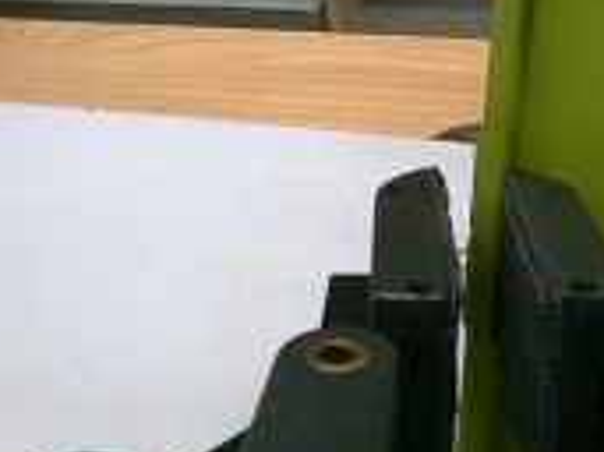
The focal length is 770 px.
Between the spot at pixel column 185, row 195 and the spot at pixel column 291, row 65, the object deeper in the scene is the spot at pixel column 291, row 65.
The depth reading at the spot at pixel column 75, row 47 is 38.8 centimetres.
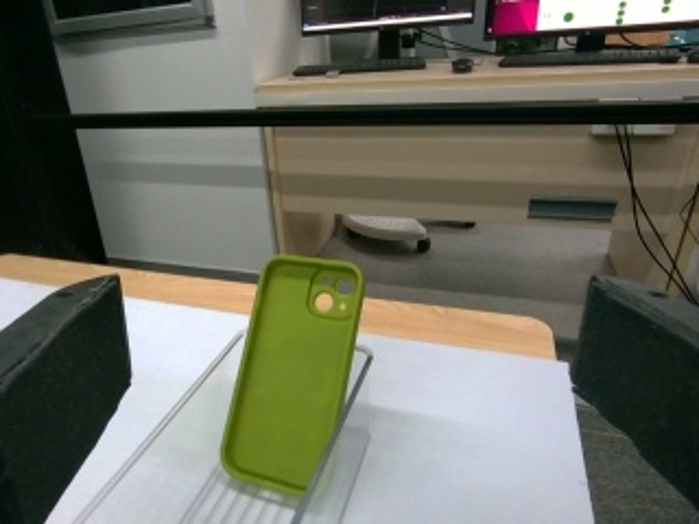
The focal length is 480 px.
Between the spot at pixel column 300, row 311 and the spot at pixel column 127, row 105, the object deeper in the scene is the spot at pixel column 127, row 105.
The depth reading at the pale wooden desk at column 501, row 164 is 136.4 centimetres.
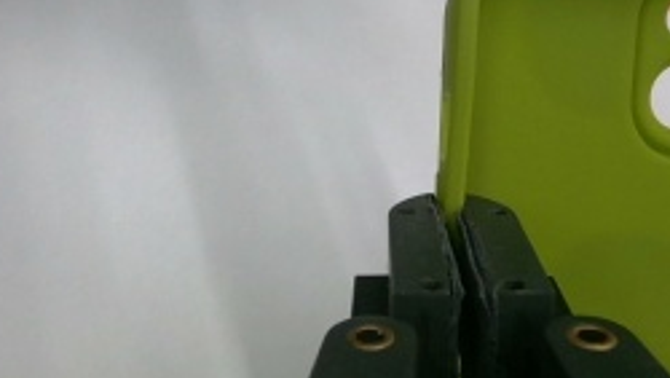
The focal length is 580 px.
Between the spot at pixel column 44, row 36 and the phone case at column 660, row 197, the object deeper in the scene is the spot at pixel column 44, row 36.
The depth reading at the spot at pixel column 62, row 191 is 19.5 centimetres.
